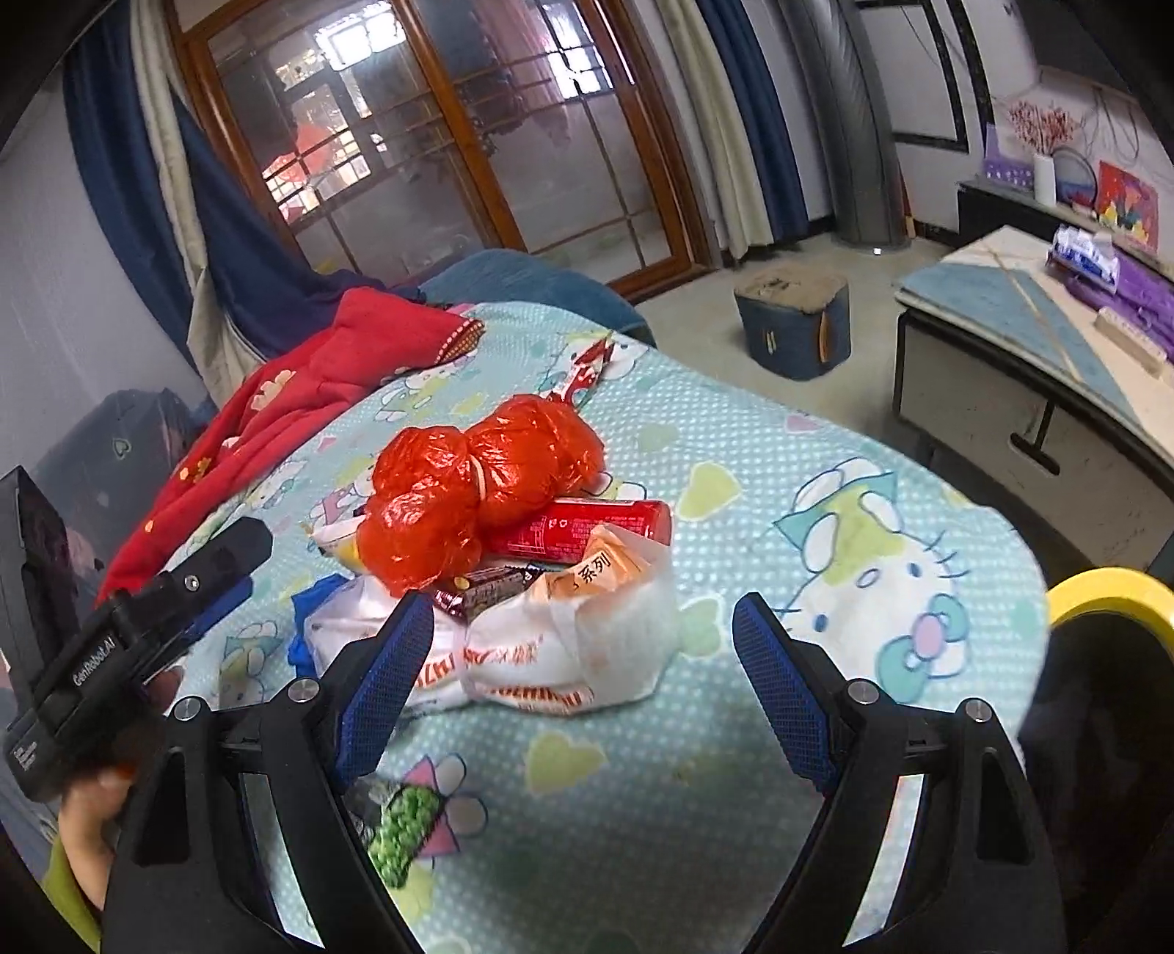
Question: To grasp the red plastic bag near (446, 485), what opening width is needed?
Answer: 54 millimetres

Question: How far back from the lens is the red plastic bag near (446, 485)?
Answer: 180 millimetres

